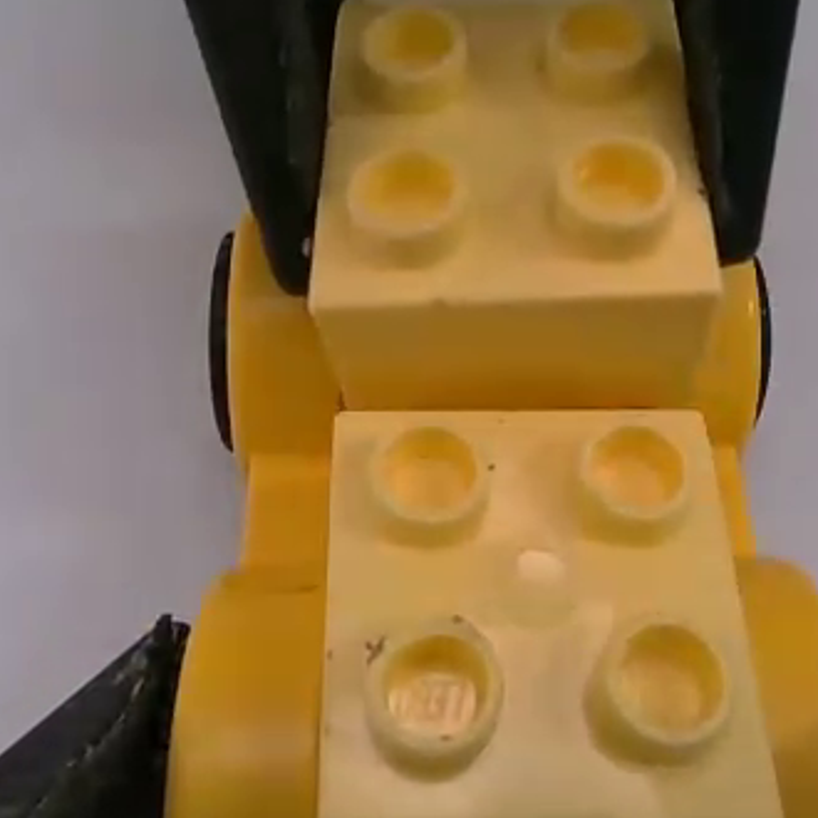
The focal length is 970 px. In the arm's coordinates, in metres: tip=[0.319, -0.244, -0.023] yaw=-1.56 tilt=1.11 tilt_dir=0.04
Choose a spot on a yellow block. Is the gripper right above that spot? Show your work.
Yellow block: at (544, 732)
Spot straight below the gripper: (484, 677)
Offset right in the image ≈ 0.006 m
Offset up in the image ≈ -0.012 m
Image right, in the arm's axes = (cos(yaw), sin(yaw)) = (cos(-1.56), sin(-1.56)) = (0.011, -1.000)
Image up, in the arm's axes = (-sin(yaw), cos(yaw)) = (1.000, 0.011)
Move = offset right · image right + offset up · image up = 0.006 · (0.011, -1.000) + (-0.012) · (1.000, 0.011) = (-0.012, -0.006) m
Target = tip + move = (0.319, -0.244) + (-0.012, -0.006) = (0.307, -0.250) m
Length of the move = √((-0.012)² + (-0.006)²) = 0.013 m
Lined up (within 0.02 m)? 0.013 < 0.02, so yes
